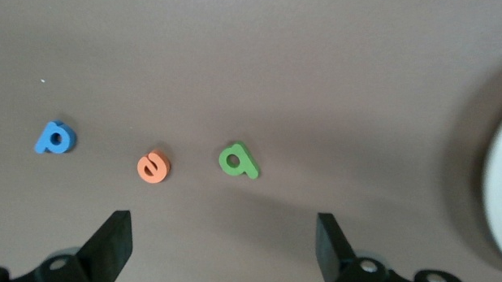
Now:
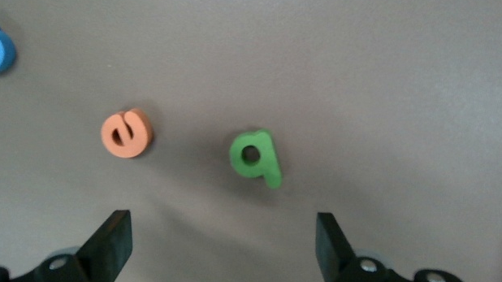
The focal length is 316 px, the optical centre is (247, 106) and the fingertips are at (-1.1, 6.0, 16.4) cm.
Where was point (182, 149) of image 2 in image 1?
[190, 167]
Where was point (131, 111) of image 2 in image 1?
[151, 152]
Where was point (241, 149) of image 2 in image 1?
[225, 158]
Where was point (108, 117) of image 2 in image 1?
[139, 159]
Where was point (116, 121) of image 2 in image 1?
[144, 161]
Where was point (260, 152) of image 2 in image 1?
[238, 157]
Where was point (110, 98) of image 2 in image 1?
[138, 147]
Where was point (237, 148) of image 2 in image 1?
[223, 158]
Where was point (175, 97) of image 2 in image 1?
[177, 135]
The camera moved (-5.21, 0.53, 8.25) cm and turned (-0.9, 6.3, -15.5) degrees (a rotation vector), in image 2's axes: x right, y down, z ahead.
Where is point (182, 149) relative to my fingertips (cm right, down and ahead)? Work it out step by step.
Match in image 1: (190, 167)
Lens distortion: small
Without the rotation = (190, 167) rotated by (0.9, -6.3, 15.5) degrees = (140, 141)
Shift in x = 140 - 182 = -42 px
Pixels from centre = 140 - 247 = -107 px
Depth = (focal length · move right - pixels from centre · move ahead) / shift = (316 · (-5.21) - (-107) · 8.25) / (-42) = (-1646.36 - (-882.75)) / (-42) = -763.61 / (-42) = 18.2 cm
Right of the camera = (x - centre x) · depth / focal length = (182 - 247) · 18.2 / 316 = -3.7 cm
Down from the camera = (y - centre y) · depth / focal length = (149 - 106) · 18.2 / 316 = 2.5 cm
From the fingertips = (right, down, depth) - fingertips = (-3.7, 2.5, 18.2) - (-1.1, 6.0, 16.4) = (-2.6, -3.5, 1.8) cm
Between the fingers? no
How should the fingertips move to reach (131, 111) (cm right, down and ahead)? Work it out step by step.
Match in image 1: (151, 152)
Lens distortion: small
Without the rotation = (151, 152) rotated by (0.9, -6.3, 15.5) degrees = (103, 116)
Shift in x = 103 - 131 = -28 px
Pixels from centre = 103 - 247 = -144 px
Depth = (focal length · move right - pixels from centre · move ahead) / shift = (316 · (-5.21) - (-144) · 8.25) / (-28) = (-1646.36 - (-1188)) / (-28) = -458.36 / (-28) = 16.4 cm
Right of the camera = (x - centre x) · depth / focal length = (131 - 247) · 16.4 / 316 = -6.0 cm
Down from the camera = (y - centre y) · depth / focal length = (111 - 106) · 16.4 / 316 = 0.3 cm
From the fingertips = (right, down, depth) - fingertips = (-6.0, 0.3, 16.4) - (-1.1, 6.0, 16.4) = (-4.9, -5.7, 0.0) cm
Between the fingers? no
